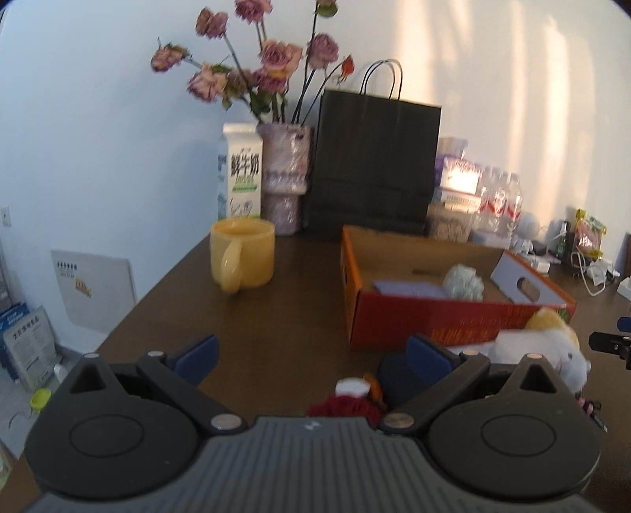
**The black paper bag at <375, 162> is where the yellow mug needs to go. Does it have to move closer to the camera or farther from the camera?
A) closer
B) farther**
B)

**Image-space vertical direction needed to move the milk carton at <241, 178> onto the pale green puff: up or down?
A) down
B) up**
A)

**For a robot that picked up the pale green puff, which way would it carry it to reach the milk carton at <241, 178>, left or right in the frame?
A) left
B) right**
A)

